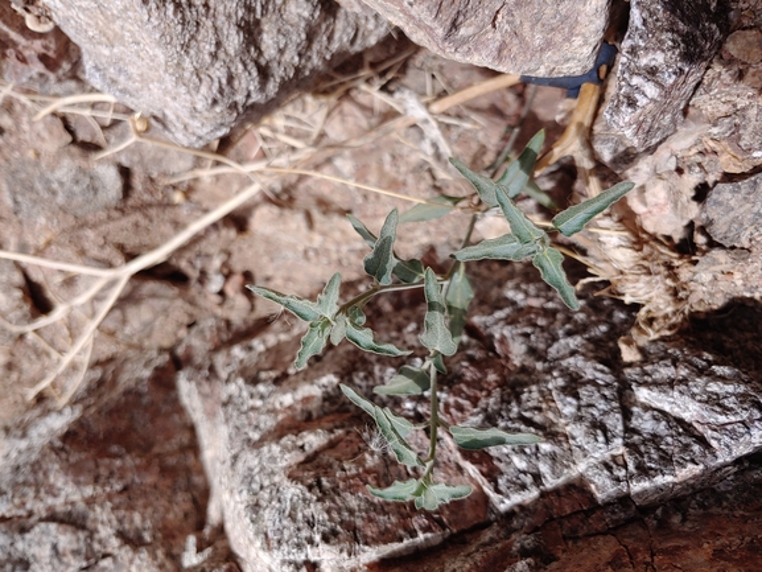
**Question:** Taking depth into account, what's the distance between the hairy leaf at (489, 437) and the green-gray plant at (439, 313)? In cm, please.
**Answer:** 3.7 cm

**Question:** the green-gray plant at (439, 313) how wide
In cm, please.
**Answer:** 11.0 cm

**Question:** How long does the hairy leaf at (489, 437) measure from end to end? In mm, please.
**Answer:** 25 mm

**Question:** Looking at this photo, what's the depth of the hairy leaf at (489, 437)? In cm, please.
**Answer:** 26.7 cm

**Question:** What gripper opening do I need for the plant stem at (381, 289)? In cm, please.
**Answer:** 0.2 cm

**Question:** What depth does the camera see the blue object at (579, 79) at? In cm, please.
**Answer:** 30.2 cm

